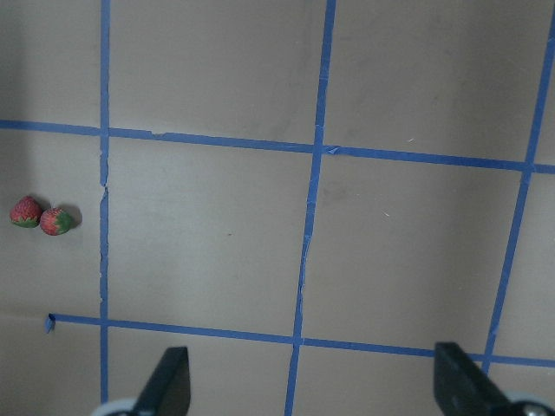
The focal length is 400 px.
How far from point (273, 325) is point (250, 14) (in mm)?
362

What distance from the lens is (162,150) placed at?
0.46 m

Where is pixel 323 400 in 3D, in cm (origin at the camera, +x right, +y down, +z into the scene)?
(5.8, 24.8, 52.1)

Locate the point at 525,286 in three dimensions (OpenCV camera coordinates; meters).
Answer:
(0.295, 0.092, 0.480)

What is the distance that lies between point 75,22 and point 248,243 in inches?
12.22

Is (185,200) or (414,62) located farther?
(185,200)

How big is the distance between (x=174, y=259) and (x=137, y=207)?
76 mm

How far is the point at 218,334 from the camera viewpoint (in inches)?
19.99

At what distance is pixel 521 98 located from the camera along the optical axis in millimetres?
437

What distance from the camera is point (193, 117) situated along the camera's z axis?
1.492 ft

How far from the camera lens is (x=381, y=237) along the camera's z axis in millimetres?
474

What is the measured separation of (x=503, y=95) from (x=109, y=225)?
0.47m

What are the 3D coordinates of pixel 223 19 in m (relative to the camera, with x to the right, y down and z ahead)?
(-0.060, -0.204, 0.433)

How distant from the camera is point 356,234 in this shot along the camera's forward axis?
0.47 meters

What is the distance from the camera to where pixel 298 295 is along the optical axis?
0.49 metres

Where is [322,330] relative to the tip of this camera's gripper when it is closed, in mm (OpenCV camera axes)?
(42, 93, 341)

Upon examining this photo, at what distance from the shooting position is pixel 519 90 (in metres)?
0.43

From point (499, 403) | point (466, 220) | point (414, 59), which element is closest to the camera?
point (499, 403)

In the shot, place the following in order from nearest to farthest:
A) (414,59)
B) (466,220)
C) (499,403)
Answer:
1. (499,403)
2. (414,59)
3. (466,220)

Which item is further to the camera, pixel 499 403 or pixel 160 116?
pixel 160 116

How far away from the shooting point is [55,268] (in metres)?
0.50

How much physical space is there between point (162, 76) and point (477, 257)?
0.42m

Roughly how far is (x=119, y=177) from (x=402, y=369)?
0.42 meters

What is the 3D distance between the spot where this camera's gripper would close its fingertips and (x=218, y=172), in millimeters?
332

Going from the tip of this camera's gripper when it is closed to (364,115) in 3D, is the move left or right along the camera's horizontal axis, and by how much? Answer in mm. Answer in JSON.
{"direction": "right", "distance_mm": 83}

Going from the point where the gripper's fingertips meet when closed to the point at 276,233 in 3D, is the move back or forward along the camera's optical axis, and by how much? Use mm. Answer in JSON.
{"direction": "forward", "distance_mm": 318}

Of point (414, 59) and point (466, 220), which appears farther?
point (466, 220)
